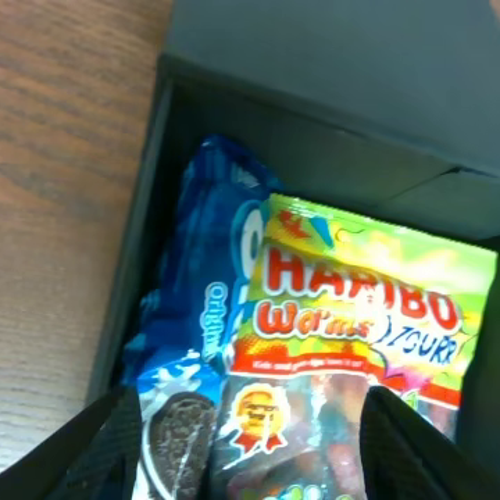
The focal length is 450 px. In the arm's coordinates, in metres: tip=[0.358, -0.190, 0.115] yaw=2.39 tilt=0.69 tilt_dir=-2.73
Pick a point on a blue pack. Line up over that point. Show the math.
Blue pack: at (193, 307)
Where the gripper would land: (180, 374)
Error right in the picture ≈ 0.004 m
Error up in the picture ≈ 0.025 m
Picture right, in the arm's axes = (cos(yaw), sin(yaw)) = (cos(2.39), sin(2.39)) = (-0.731, 0.683)
Picture up, in the arm's axes = (-sin(yaw), cos(yaw)) = (-0.683, -0.731)
Move = error right * picture right + error up * picture up = 0.004 * (-0.731, 0.683) + 0.025 * (-0.683, -0.731) = (-0.020, -0.016) m
Target = tip + move = (0.358, -0.190) + (-0.020, -0.016) = (0.338, -0.206) m
Distance to move = sqrt((-0.020)^2 + (-0.016)^2) = 0.026 m
Lined up before moving (within 0.02 m)? 0.026 >= 0.02, so no
